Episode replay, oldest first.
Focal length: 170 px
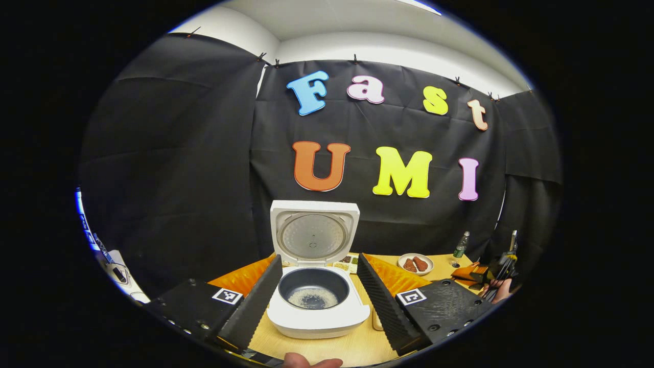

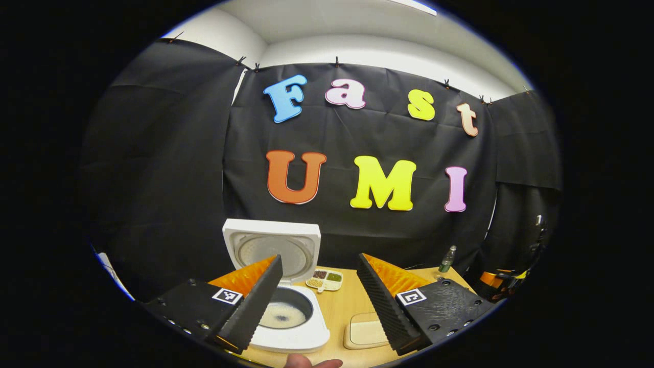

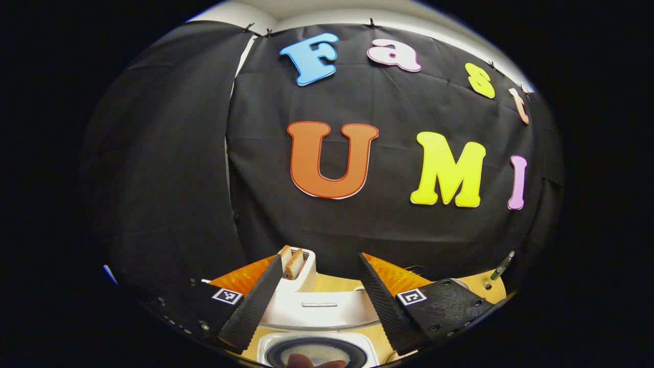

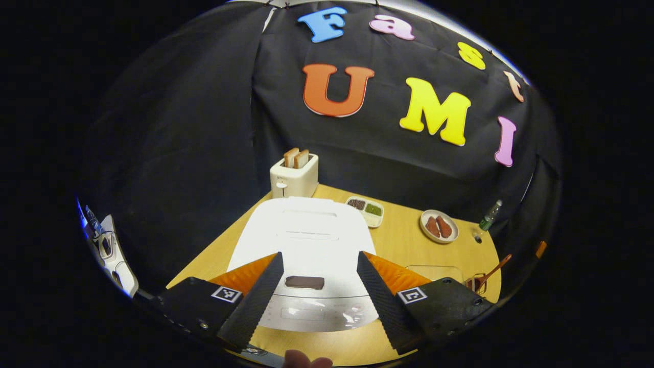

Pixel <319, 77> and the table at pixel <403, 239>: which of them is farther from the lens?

pixel <319, 77>

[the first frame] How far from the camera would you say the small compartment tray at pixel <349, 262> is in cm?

67

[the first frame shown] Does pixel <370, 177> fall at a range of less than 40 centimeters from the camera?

No.

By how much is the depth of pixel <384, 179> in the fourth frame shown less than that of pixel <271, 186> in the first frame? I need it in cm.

17

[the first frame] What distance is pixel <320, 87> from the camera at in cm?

80

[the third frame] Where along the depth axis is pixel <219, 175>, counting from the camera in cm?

52

